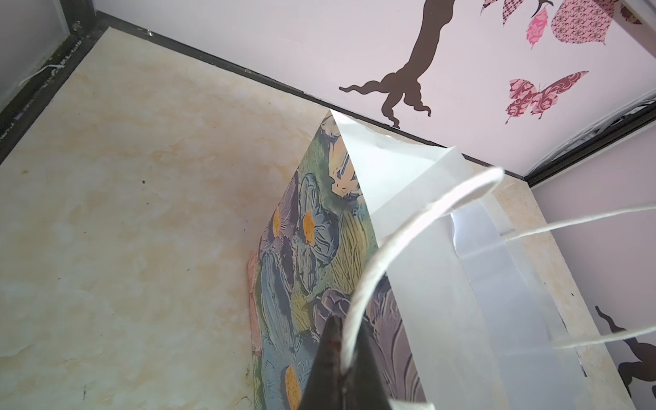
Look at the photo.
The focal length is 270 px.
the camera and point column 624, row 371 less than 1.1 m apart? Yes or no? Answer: yes
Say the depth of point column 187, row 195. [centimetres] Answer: 36.9 cm
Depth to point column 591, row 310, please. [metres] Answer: 0.694 m
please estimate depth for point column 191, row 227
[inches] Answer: 14.0 in
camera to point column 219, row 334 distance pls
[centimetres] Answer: 32.0 cm
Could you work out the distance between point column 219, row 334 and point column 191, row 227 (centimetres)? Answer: 12.6 cm
